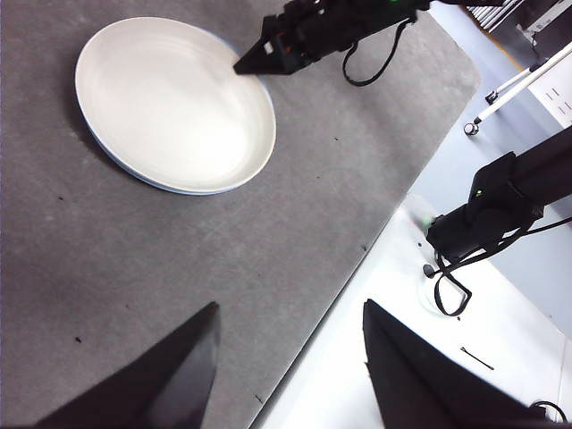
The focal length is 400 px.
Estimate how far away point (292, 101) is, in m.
0.558
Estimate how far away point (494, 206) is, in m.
0.464
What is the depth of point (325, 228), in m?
0.488
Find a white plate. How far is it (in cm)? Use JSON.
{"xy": [185, 124], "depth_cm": 44.6}
